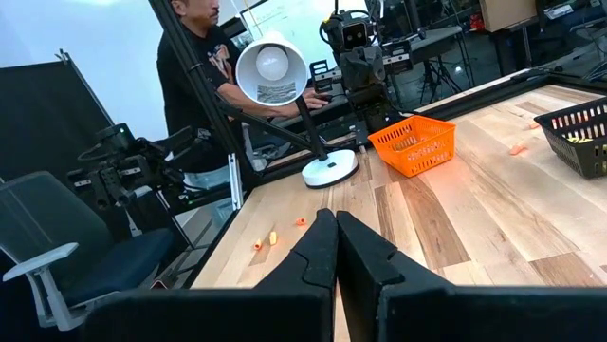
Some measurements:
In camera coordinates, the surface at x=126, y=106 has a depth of 257.2 centimetres.
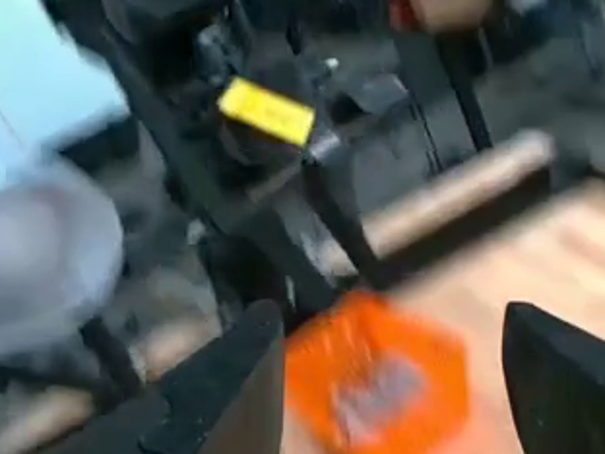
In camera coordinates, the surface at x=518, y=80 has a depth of 379.6 centimetres.
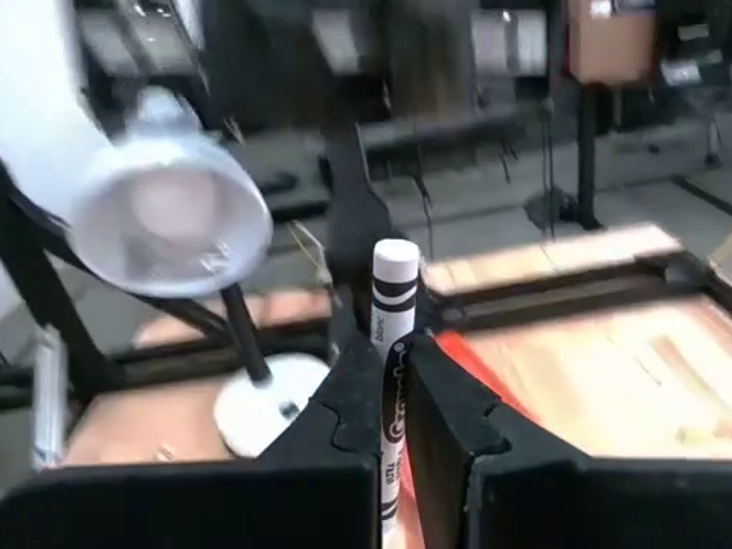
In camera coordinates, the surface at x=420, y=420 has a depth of 8.2 centimetres.
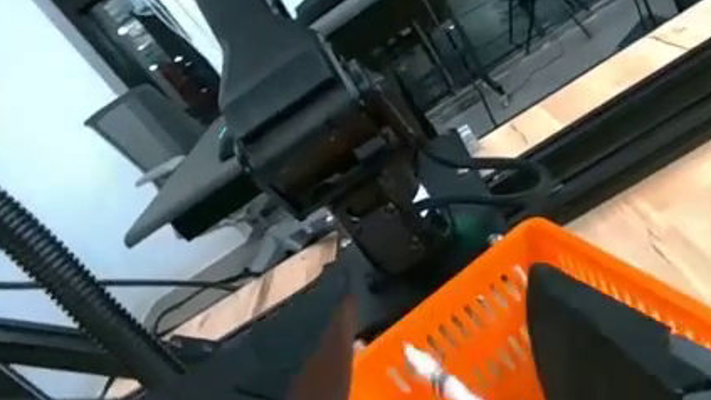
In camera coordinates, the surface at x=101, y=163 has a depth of 299.7 centimetres.
